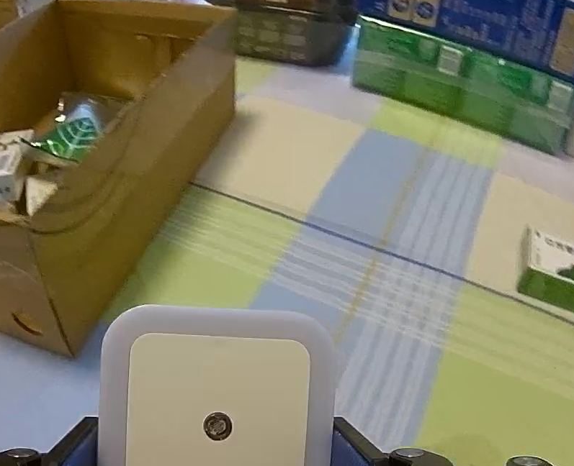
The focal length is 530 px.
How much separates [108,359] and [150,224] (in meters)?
0.305

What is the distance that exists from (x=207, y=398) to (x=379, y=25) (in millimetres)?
547

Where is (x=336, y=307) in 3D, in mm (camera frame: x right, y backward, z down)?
(37, -399, 55)

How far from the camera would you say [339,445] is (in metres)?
0.124

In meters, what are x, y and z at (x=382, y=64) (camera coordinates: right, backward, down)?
(0.115, -0.605, -0.198)

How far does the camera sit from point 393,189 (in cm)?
50.8

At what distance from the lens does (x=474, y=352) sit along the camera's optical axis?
1.246 ft

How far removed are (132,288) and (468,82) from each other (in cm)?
42.8

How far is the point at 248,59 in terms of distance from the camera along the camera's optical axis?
2.244 ft

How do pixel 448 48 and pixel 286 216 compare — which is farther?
pixel 448 48

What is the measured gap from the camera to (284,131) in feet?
1.853

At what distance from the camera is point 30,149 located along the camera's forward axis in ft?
1.371

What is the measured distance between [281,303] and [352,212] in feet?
0.410

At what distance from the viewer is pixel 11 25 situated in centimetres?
45.9

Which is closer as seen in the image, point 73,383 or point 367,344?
point 73,383

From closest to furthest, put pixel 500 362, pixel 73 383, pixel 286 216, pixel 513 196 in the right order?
pixel 73 383
pixel 500 362
pixel 286 216
pixel 513 196

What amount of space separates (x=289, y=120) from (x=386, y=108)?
0.401ft

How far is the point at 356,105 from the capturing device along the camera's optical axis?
2.025 feet

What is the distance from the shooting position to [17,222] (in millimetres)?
254

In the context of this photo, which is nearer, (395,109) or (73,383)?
(73,383)

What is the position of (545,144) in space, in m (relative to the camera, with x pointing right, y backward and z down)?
(0.305, -0.577, -0.110)

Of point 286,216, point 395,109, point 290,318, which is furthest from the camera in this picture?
point 395,109

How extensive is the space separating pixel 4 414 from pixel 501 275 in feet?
1.319
